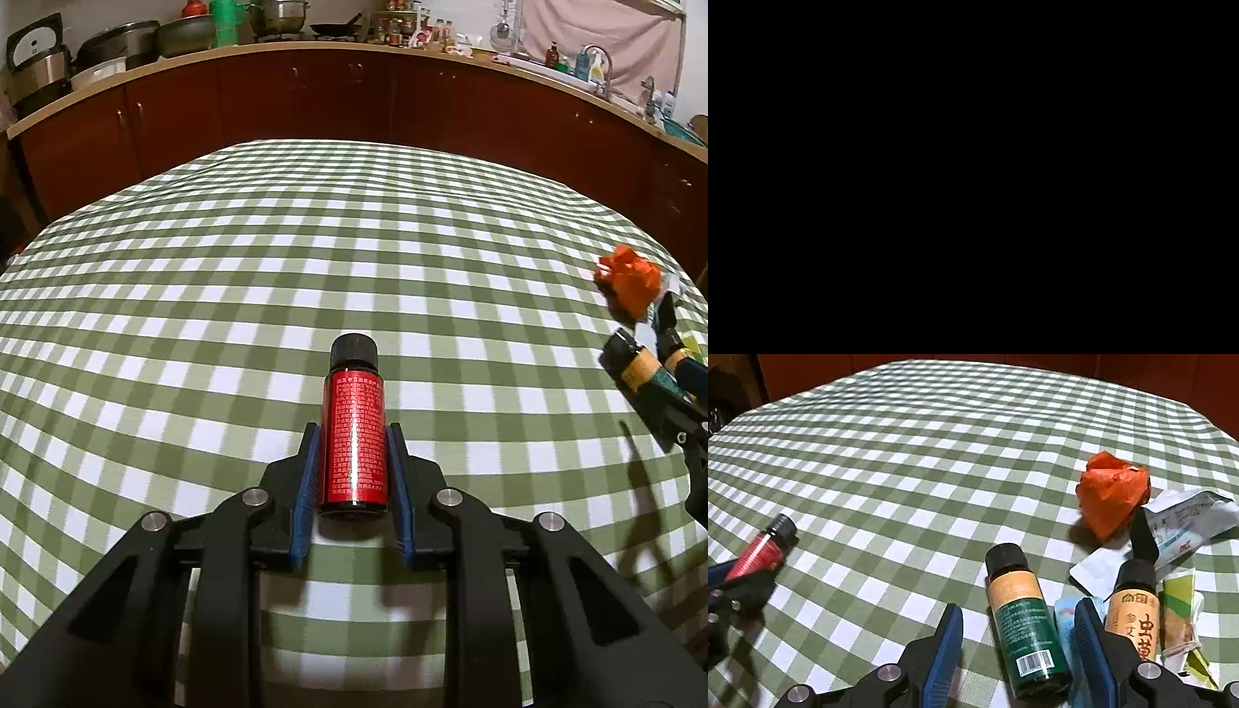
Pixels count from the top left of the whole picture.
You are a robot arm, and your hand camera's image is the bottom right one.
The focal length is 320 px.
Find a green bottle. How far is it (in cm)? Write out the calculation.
Pixel: (1026, 625)
Opposite edges: (994, 629), (1050, 612)
Span in pixels = sqrt((1050 - 994)^2 + (629 - 612)^2) = 59 px
Physical span ≈ 2.3 cm
Distance = focal length * physical span / span in pixels = 320 * 2.3 / 59 = 12.5 cm
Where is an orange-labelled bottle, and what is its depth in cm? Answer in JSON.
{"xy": [1136, 615], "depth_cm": 12.0}
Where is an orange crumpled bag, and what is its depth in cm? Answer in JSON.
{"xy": [1109, 495], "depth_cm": 15.5}
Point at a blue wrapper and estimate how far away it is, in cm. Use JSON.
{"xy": [1073, 703], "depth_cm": 10.4}
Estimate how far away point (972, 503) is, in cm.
20.3
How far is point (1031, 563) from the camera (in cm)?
16.9
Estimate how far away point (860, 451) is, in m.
0.252
